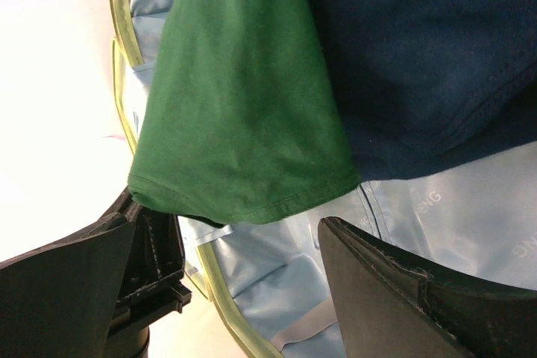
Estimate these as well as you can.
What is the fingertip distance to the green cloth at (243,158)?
4cm
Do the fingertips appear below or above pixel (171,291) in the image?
above
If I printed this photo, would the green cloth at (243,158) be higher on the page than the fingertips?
yes
